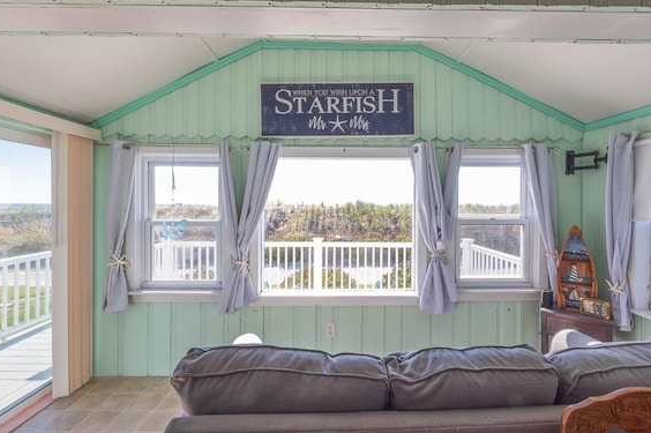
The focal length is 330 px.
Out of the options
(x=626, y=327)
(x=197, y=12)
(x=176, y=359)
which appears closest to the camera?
(x=197, y=12)

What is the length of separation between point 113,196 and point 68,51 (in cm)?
117

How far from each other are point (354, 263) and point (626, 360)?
2.13 meters

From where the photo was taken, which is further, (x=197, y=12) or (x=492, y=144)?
(x=492, y=144)

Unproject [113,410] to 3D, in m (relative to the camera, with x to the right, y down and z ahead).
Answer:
(-1.53, 1.40, 2.48)

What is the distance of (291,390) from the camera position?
1026 millimetres

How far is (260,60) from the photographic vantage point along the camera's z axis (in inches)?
112

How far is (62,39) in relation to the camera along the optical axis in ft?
6.52

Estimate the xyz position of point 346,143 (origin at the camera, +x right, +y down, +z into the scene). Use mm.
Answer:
(194, -639, 2835)

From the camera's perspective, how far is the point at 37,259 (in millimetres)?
2805

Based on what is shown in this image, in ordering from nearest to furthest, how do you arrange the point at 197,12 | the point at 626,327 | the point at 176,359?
1. the point at 197,12
2. the point at 626,327
3. the point at 176,359

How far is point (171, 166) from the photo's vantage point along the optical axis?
3018 millimetres

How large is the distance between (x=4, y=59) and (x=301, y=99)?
6.12 feet

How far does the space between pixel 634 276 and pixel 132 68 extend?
408 centimetres

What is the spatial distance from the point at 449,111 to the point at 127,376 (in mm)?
3623

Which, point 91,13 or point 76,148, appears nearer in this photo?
point 91,13

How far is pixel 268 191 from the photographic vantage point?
2821 mm

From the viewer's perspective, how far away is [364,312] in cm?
289

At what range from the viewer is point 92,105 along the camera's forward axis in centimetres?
268

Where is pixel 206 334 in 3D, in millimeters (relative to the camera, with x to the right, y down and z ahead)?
(-1031, 1023, 2925)

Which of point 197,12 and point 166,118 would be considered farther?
point 166,118

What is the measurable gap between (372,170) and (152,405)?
2.55 meters

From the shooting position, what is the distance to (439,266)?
9.09ft
